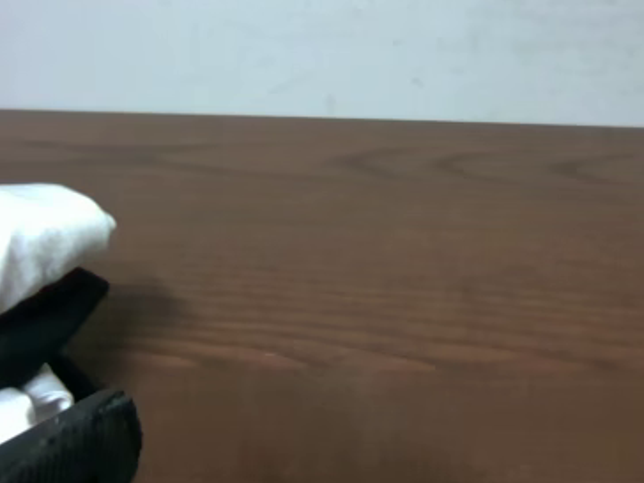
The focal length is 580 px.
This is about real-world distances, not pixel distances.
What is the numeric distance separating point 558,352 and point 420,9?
1.154ft

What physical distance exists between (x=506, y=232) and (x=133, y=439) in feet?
1.201

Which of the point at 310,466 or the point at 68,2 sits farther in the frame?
the point at 68,2

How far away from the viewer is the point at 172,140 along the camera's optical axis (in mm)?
580

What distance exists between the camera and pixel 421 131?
0.577 metres

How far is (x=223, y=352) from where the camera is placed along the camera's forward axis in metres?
0.342

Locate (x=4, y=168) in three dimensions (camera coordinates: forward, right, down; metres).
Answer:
(0.542, -0.272, -0.064)

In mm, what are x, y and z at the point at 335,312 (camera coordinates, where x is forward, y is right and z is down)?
(363, 10, 44)

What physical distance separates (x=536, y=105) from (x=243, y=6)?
30.5 centimetres

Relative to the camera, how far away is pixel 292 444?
28.8 cm

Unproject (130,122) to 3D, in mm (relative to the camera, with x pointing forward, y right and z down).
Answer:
(620, -193, -122)

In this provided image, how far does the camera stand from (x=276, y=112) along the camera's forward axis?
608 millimetres

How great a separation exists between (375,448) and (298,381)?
60 mm

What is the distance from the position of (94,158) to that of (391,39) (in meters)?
0.295

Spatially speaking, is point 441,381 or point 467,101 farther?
point 467,101

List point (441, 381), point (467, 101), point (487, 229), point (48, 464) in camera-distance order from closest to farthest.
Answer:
1. point (48, 464)
2. point (441, 381)
3. point (487, 229)
4. point (467, 101)

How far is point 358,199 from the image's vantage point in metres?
0.473

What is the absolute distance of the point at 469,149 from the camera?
539mm

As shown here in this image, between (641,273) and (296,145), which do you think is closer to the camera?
(641,273)

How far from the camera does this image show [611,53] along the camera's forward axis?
52.0 cm

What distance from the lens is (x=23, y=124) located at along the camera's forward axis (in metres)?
0.623

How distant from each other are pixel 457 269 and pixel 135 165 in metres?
0.310

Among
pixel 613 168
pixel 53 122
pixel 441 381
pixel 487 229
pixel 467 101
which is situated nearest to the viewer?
pixel 441 381
